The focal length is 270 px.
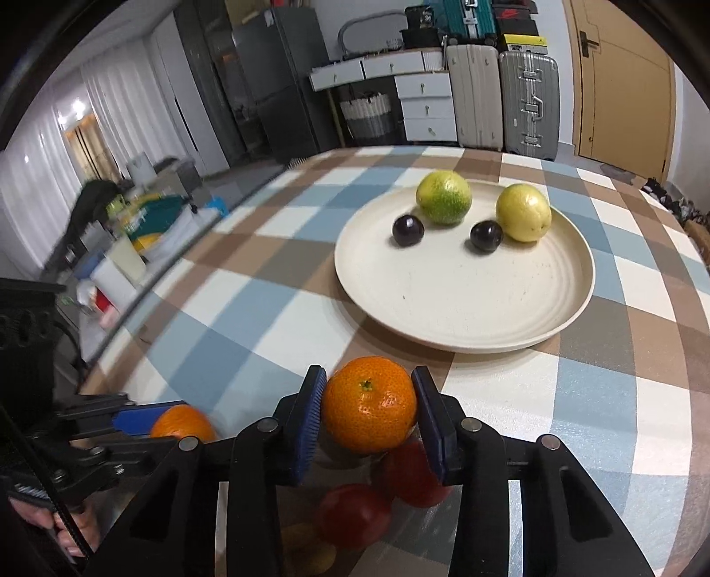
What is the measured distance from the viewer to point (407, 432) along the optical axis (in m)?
0.097

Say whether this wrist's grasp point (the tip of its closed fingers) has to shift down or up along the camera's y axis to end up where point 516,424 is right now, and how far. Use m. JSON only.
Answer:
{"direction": "down", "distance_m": 0.027}

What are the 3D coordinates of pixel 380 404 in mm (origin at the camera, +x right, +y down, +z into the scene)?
(5, 35, 94)

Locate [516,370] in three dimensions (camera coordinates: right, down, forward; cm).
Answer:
(8.9, 3.8, 14.3)

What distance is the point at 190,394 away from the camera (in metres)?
0.174

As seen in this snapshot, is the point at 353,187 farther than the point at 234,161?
No

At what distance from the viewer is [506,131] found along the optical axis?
1.449 m

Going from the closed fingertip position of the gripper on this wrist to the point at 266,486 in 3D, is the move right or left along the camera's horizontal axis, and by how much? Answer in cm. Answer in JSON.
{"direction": "left", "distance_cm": 2.5}

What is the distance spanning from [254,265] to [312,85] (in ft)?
8.109

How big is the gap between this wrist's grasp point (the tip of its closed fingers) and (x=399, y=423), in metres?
0.038

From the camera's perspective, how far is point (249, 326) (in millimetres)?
209

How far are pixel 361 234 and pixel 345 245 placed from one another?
2.5 cm

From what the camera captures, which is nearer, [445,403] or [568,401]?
[445,403]

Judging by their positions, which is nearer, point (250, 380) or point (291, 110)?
point (250, 380)

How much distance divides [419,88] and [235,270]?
2.037m

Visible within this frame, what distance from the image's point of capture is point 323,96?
1996 mm

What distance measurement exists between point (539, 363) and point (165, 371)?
0.298m

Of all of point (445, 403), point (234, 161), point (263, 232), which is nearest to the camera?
point (445, 403)

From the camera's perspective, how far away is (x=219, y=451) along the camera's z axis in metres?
0.065

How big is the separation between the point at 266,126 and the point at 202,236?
2.410m

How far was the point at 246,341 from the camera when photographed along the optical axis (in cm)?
19.9

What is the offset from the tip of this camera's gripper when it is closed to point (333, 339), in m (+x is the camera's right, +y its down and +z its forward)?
(-0.024, -0.014, 0.056)

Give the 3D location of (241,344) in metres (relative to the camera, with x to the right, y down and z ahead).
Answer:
(-0.100, 0.030, 0.198)

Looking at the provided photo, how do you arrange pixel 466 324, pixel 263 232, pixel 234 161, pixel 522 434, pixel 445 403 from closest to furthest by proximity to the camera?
pixel 445 403
pixel 522 434
pixel 466 324
pixel 263 232
pixel 234 161

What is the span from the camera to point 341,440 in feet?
0.314

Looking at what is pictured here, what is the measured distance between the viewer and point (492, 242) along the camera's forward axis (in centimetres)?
19.6

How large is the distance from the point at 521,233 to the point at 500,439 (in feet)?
0.589
